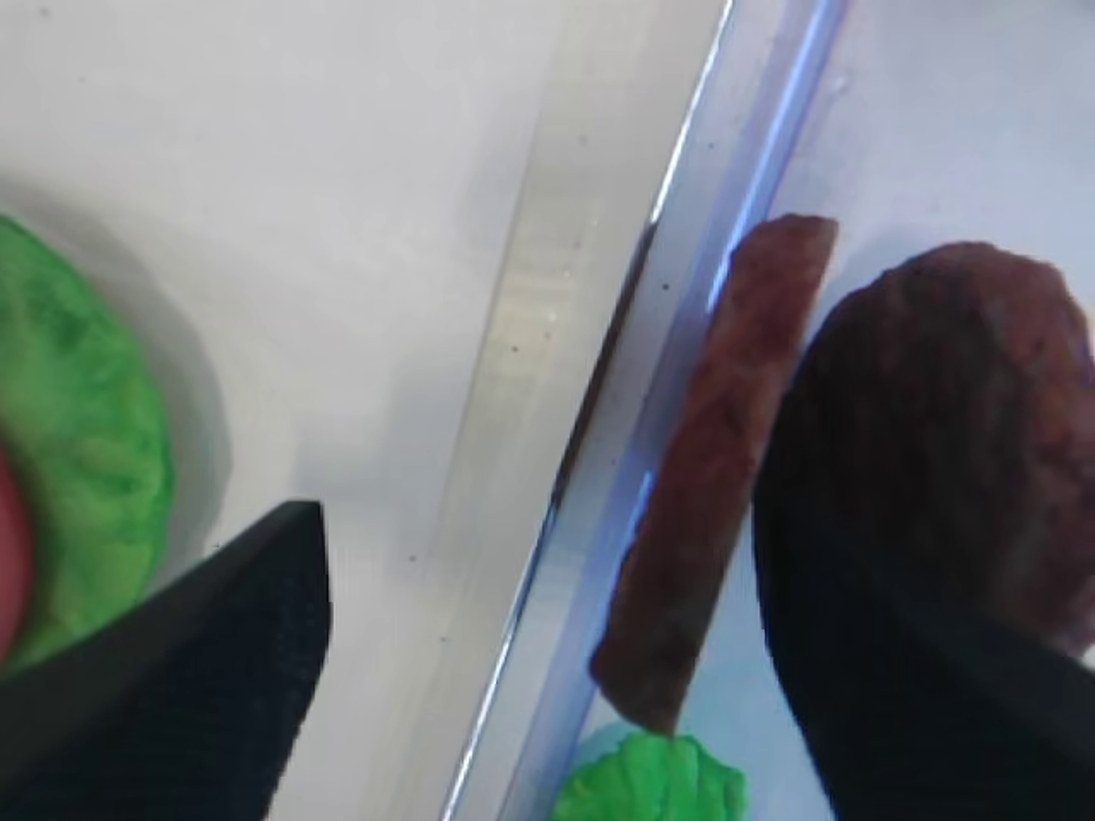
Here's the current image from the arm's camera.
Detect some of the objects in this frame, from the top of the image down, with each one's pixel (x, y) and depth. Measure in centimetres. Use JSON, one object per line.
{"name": "clear plastic bin", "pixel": [914, 125], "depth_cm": 18.9}
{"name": "dark brown meat", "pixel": [943, 414], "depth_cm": 13.1}
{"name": "green lettuce", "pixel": [84, 437], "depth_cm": 16.3}
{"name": "red tomato", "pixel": [16, 544], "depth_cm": 15.8}
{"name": "dark brown meat", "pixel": [669, 580], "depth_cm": 11.2}
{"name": "green broccoli", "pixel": [651, 777], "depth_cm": 19.7}

